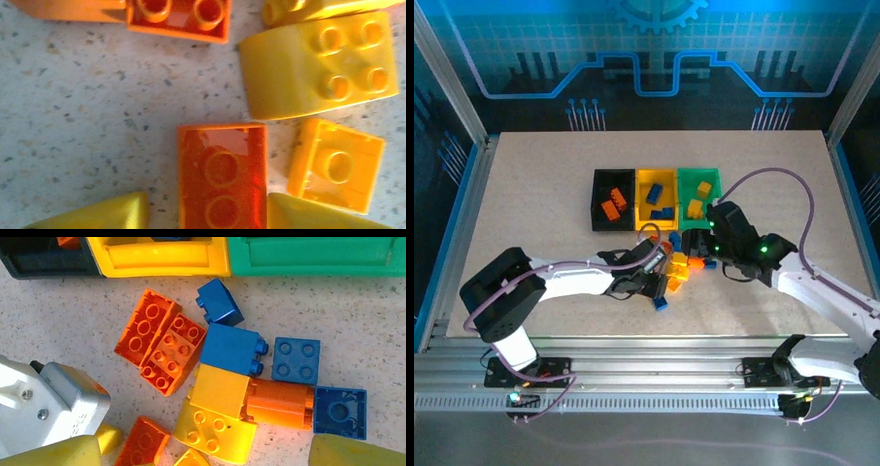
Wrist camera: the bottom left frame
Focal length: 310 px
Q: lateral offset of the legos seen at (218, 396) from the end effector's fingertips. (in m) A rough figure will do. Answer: 0.01 m to the right
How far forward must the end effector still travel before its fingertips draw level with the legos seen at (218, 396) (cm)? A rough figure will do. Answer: Roughly 11 cm
